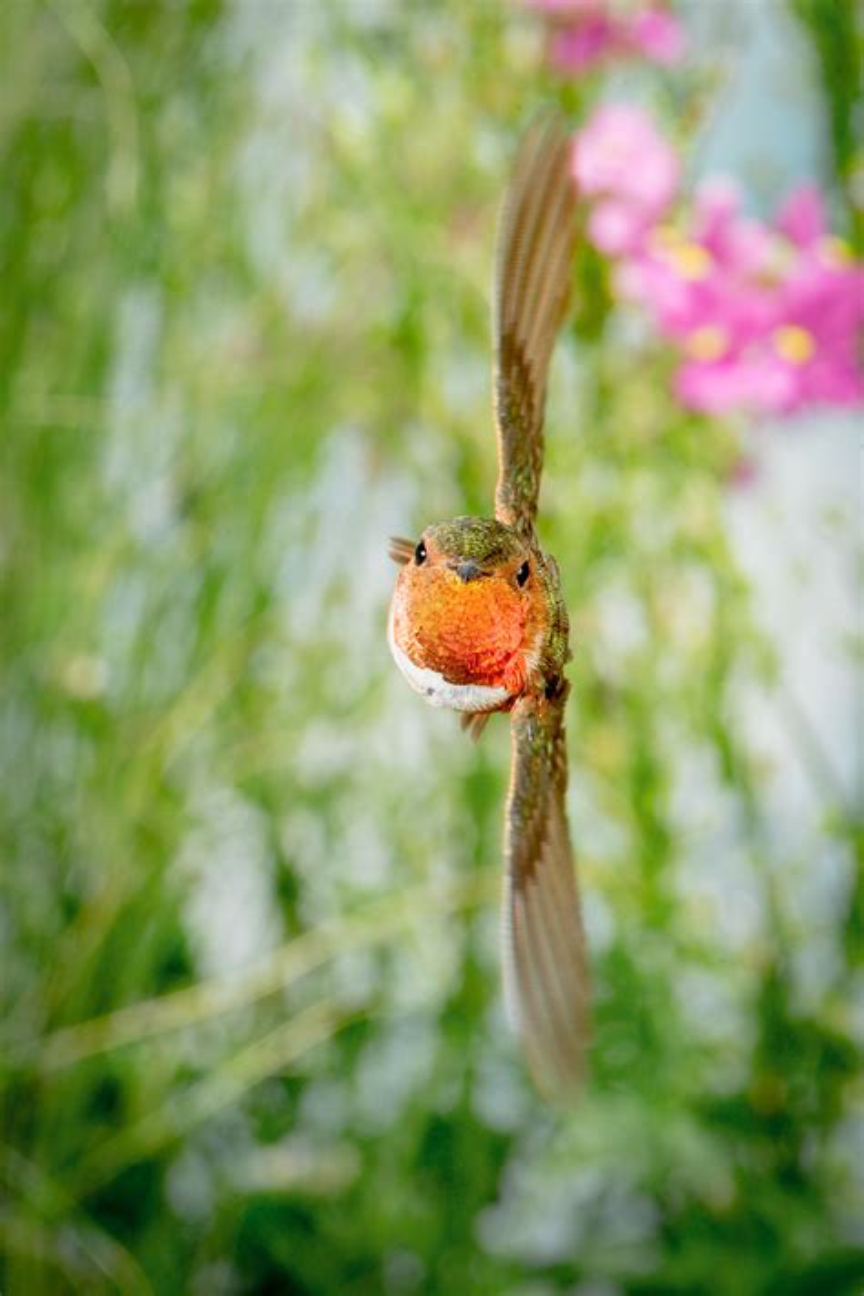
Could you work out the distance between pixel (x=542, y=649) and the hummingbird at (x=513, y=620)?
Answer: 1.1cm
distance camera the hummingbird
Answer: 27.4cm
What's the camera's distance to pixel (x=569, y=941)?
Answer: 27.1cm
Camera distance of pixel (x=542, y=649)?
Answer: 28.4cm
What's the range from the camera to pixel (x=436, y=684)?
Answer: 26.4cm
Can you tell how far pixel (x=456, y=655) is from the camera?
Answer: 26.3cm
